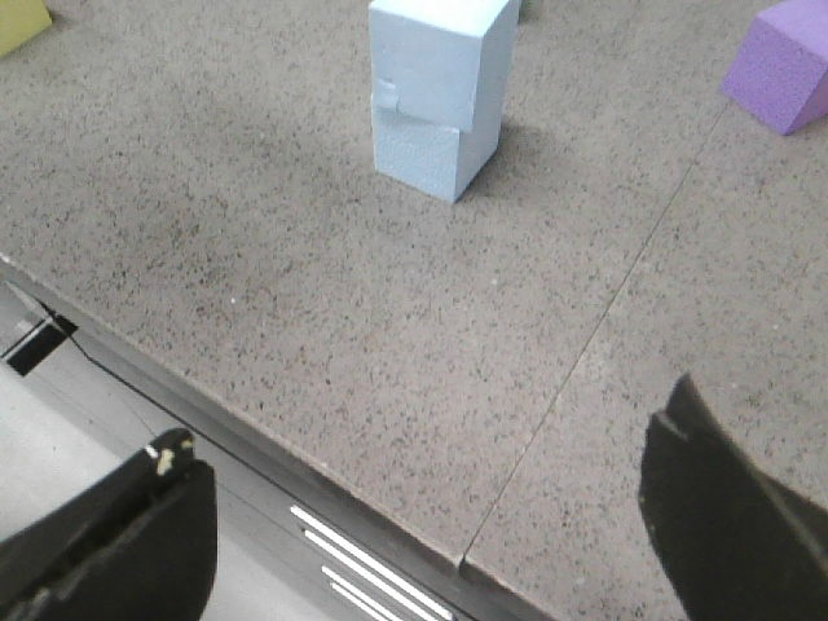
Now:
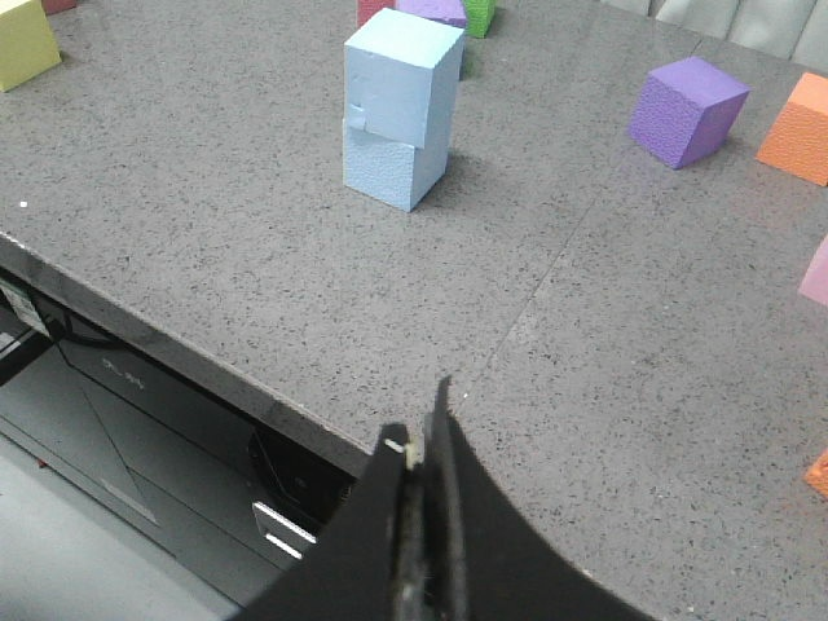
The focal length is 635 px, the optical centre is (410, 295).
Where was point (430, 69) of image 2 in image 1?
[478, 38]
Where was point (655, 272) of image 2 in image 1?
[760, 277]
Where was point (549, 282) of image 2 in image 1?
[626, 295]
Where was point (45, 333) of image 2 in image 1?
[57, 326]
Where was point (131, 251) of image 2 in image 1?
[128, 264]
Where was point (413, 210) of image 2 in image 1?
[458, 200]
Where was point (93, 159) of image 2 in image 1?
[87, 146]
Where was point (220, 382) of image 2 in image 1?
[232, 426]
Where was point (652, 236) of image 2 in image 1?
[756, 227]
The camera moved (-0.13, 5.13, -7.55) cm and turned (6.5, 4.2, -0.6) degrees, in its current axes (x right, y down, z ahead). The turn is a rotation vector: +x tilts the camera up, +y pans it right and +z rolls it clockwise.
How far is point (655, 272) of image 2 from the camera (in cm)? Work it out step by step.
Same point in image 1: (760, 277)
Lens distortion: small
Corrected for the turn = (760, 277) rotated by (-6.5, -4.2, 0.6) degrees = (702, 352)
Shift in y = 352 - 272 = 80 px
Pixels from centre = 352 - 295 = 57 px
Depth = (focal length × move down - pixels from centre × move ahead) / shift = (635 × 5.13 - 57 × (-7.55)) / 80 = (3257.55 - (-430.35)) / 80 = 3687.9 / 80 = 46.1 cm
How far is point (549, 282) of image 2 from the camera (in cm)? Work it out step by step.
Same point in image 1: (626, 295)
Lens distortion: small
Corrected for the turn = (626, 295) rotated by (-6.5, -4.2, 0.6) degrees = (576, 369)
Shift in y = 369 - 282 = 87 px
Pixels from centre = 369 - 295 = 74 px
Depth = (focal length × move down - pixels from centre × move ahead) / shift = (635 × 5.13 - 74 × (-7.55)) / 87 = (3257.55 - (-558.7)) / 87 = 3816.25 / 87 = 43.9 cm
